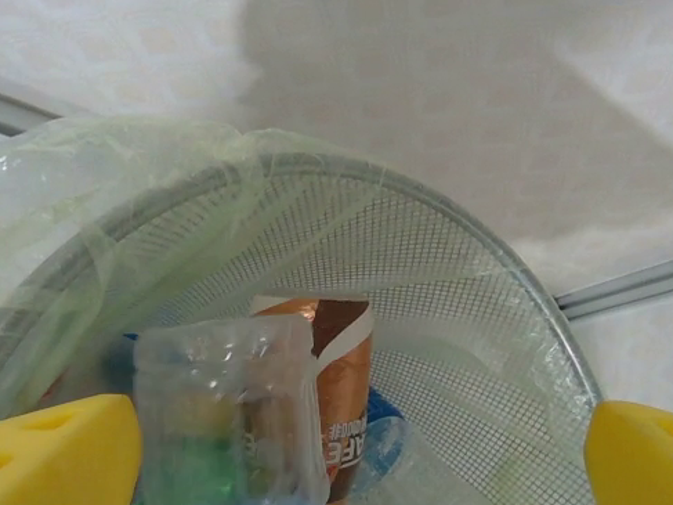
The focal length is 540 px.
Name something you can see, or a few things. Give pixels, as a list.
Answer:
- blue-labelled bottle [237, 483]

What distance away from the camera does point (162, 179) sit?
153mm

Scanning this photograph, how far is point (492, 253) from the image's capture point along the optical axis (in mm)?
238

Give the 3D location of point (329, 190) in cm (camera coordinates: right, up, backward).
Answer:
(-0.2, 2.3, -20.6)

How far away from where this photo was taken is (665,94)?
385 mm

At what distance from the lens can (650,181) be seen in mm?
493

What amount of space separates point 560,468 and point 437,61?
0.868 ft

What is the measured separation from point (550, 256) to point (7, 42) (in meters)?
0.584

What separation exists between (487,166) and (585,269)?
29.4cm

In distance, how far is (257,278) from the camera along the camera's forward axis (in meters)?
0.253

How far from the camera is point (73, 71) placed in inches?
15.77

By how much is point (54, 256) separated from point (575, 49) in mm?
343

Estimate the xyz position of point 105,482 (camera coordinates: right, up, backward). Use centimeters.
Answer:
(-3.6, -3.6, -8.6)

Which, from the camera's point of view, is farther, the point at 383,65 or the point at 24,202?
the point at 383,65

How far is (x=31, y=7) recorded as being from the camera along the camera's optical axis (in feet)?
1.144

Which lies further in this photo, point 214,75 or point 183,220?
point 214,75

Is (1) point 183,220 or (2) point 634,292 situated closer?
(1) point 183,220

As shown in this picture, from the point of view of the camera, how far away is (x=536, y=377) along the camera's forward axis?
248 mm
